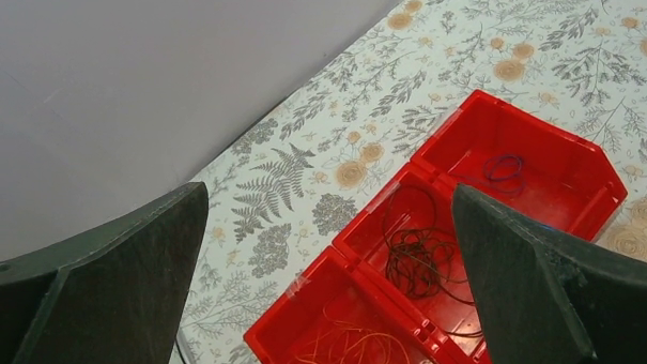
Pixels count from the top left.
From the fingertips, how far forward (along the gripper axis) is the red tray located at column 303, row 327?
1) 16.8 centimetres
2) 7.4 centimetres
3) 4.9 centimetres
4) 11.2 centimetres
3)
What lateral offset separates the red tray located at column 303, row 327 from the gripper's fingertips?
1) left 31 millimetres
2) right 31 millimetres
1)
